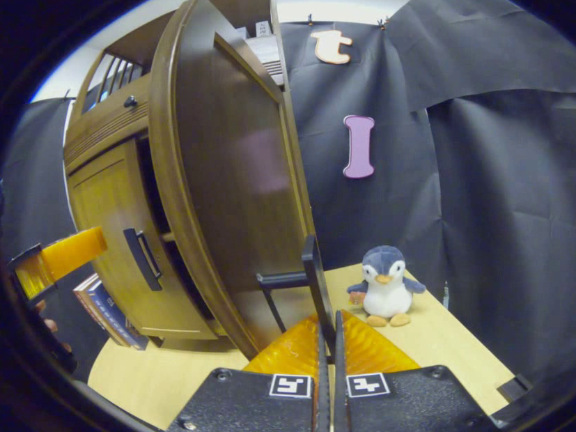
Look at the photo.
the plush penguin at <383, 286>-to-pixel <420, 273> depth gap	8.0 centimetres
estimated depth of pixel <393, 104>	15.2 centimetres
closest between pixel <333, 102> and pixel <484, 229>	Pixel <484, 229>
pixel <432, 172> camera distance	14.1 centimetres
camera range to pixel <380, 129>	15.8 centimetres
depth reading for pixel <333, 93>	16.2 centimetres
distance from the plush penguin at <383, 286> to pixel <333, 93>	17.4 centimetres
